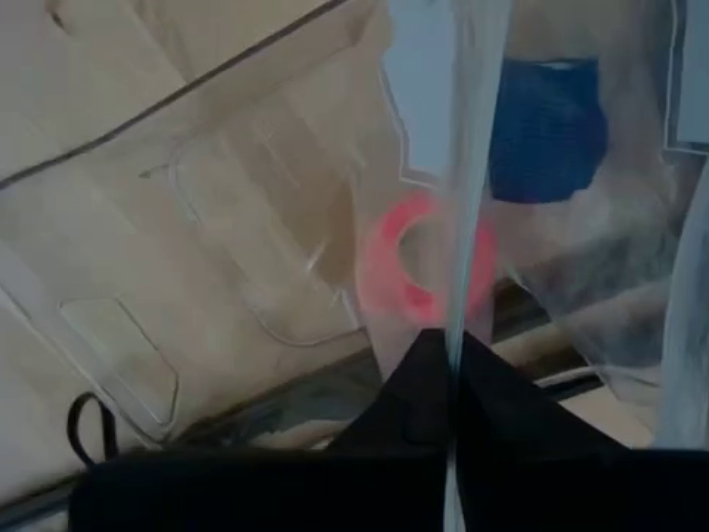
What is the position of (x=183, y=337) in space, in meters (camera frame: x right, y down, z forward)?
(-0.115, 0.049, 0.338)

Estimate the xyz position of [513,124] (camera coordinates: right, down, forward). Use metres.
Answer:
(0.052, -0.046, 0.152)

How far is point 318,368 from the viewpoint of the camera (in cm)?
32.8

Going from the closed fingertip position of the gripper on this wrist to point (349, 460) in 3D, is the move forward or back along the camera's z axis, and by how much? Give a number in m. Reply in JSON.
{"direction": "back", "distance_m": 0.073}

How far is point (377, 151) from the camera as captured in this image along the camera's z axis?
0.257 meters

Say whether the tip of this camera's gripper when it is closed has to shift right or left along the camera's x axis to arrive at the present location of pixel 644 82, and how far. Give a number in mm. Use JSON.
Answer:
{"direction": "right", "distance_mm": 74}

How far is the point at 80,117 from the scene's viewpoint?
0.282 m

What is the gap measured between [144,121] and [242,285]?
0.109 metres

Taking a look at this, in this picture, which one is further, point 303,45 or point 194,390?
point 194,390

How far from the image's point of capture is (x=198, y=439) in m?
0.364

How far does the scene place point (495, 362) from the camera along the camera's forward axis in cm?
8.4

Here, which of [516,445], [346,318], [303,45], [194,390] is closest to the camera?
[516,445]

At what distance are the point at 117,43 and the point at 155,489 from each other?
28.0 cm

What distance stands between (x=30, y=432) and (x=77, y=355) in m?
0.103

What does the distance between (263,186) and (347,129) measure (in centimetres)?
6.0

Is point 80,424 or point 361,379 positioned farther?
point 80,424

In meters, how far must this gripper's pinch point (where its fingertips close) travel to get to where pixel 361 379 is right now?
0.214

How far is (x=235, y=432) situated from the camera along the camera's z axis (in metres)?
0.347

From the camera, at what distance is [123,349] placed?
0.352 meters

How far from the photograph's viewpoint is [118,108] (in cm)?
27.5

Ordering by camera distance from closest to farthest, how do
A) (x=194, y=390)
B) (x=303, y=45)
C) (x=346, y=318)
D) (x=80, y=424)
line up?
(x=303, y=45) < (x=346, y=318) < (x=194, y=390) < (x=80, y=424)

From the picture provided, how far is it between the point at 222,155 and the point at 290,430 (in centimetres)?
17.9

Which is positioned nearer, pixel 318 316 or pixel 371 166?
pixel 371 166

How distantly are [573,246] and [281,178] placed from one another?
0.166 metres

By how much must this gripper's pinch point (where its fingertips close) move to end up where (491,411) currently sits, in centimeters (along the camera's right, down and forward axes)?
(-0.1, 0.1, -4.1)

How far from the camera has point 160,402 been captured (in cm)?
36.9

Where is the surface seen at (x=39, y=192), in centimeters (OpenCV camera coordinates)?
(-19.0, -4.4, 30.8)
